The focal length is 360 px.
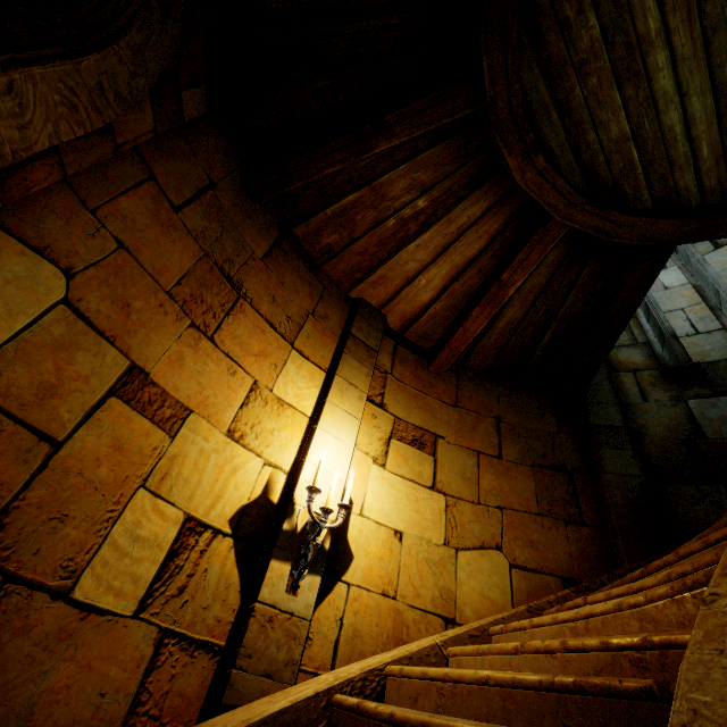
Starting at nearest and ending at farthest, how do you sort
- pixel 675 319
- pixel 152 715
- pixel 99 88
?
1. pixel 152 715
2. pixel 99 88
3. pixel 675 319

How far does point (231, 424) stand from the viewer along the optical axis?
310 centimetres

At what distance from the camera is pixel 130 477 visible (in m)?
2.38

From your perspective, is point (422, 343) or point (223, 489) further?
point (422, 343)

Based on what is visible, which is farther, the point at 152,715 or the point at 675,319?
the point at 675,319

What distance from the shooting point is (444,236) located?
14.1 feet

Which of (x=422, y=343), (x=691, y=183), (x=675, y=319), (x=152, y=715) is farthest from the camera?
(x=675, y=319)

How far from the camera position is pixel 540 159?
315 cm

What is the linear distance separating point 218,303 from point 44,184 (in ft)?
4.62

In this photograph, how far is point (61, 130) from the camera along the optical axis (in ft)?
6.82

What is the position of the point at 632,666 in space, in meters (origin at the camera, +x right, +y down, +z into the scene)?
(1.17, 1.32, 1.59)

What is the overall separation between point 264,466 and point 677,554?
10.0 ft

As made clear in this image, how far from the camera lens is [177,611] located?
2.35 m

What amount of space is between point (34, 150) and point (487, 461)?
4886 mm

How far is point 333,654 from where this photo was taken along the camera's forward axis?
281 cm

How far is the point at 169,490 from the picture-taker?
256 centimetres

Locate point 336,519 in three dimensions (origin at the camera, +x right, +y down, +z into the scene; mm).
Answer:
(-244, 1429, 3326)

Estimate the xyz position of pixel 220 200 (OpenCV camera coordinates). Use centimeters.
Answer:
(-141, -161, 360)

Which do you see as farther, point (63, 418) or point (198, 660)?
point (198, 660)

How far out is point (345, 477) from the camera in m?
3.52

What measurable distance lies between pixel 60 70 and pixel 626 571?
18.4 feet

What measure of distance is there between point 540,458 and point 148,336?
461cm

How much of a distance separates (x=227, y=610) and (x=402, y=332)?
3.94 metres
